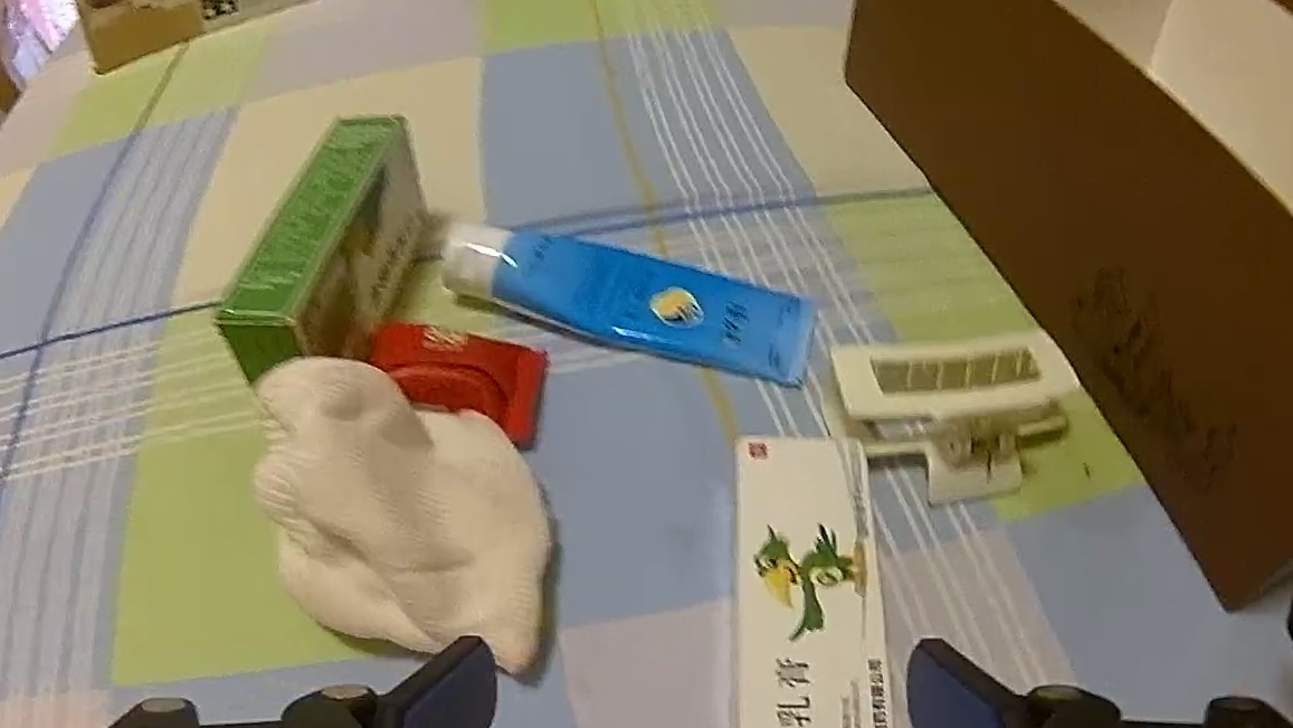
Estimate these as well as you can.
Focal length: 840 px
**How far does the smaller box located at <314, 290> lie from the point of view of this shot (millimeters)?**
234 millimeters

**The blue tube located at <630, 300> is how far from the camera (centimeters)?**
29.5 centimeters

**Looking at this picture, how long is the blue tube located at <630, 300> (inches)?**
5.3 inches

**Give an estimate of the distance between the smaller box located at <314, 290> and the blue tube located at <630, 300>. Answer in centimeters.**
11.2 centimeters

